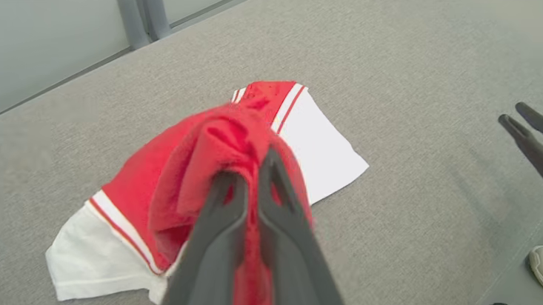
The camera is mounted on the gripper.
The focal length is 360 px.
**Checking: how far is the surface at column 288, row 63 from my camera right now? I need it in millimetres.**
Around 495 millimetres.

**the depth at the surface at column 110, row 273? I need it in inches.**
I'd estimate 13.1 inches.

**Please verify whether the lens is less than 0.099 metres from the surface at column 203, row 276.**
yes

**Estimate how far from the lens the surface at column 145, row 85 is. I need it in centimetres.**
Roughly 45.3 centimetres.

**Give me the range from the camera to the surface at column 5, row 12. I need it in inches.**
The surface at column 5, row 12 sits about 22.3 inches away.

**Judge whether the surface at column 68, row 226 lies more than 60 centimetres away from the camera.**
no

